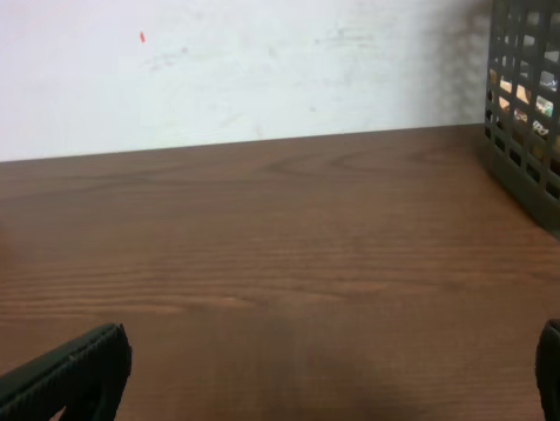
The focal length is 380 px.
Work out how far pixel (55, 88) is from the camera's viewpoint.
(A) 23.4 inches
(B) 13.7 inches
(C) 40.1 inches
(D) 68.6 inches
A
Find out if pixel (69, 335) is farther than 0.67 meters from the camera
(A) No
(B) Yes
A
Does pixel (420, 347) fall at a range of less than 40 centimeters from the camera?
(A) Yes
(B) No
A
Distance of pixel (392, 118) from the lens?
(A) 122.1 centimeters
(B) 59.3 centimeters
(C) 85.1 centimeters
B
